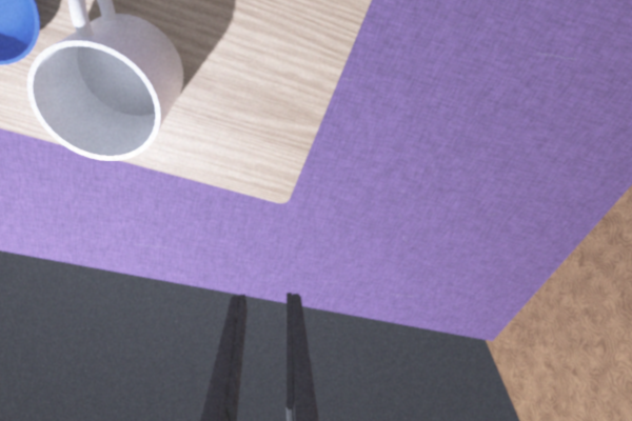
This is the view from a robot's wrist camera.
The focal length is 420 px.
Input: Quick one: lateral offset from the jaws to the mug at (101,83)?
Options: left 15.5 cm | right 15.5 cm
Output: left 15.5 cm
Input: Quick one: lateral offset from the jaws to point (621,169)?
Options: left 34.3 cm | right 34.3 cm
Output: right 34.3 cm
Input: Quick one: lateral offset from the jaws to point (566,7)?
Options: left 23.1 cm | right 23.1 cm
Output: right 23.1 cm
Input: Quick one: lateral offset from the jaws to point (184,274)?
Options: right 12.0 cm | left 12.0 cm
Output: left 12.0 cm
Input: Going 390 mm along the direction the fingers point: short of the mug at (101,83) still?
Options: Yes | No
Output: No
